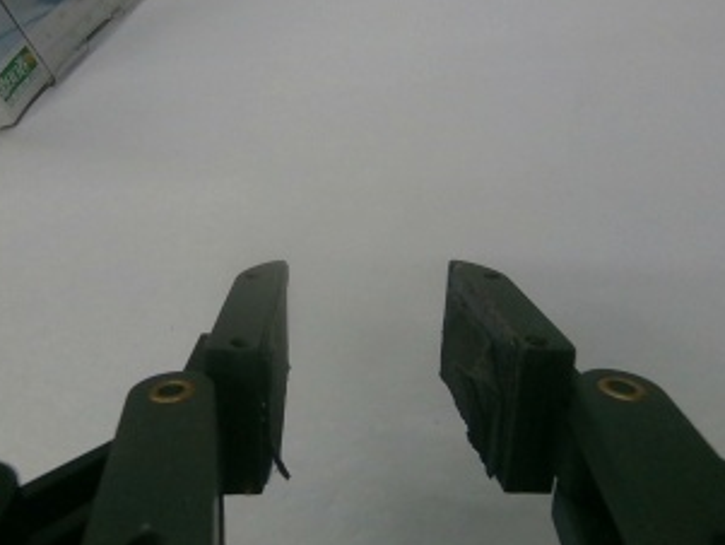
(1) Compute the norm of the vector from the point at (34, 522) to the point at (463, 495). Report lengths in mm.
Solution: ~98 mm
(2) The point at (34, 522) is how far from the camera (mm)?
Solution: ~58 mm
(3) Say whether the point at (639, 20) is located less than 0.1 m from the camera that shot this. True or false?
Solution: False
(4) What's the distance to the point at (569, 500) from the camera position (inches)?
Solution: ~2.7 in
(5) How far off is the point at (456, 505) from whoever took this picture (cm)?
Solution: ~12.8 cm
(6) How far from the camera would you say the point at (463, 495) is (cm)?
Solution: ~12.9 cm
